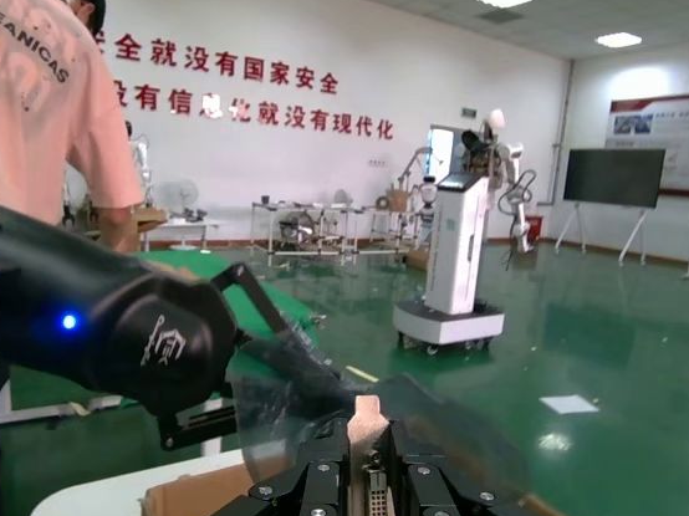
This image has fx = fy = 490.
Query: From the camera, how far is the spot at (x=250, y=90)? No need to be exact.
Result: The camera is 601 cm from the spot at (x=250, y=90).
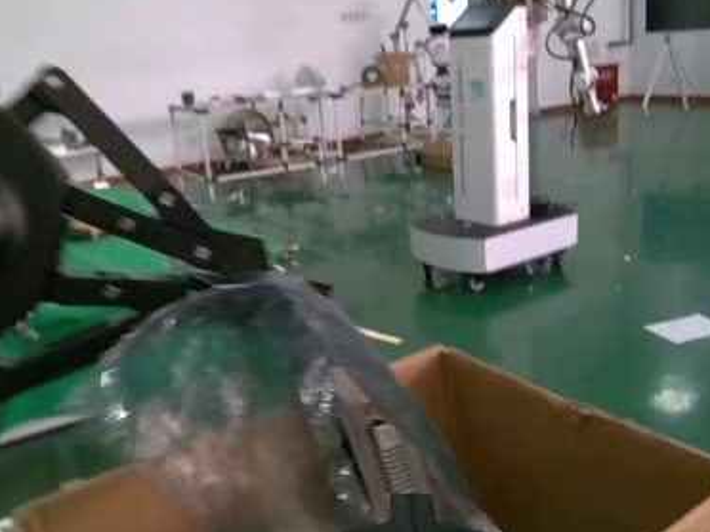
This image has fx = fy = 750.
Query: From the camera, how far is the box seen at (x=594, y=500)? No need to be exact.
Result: The camera is 47 cm from the box seen at (x=594, y=500).
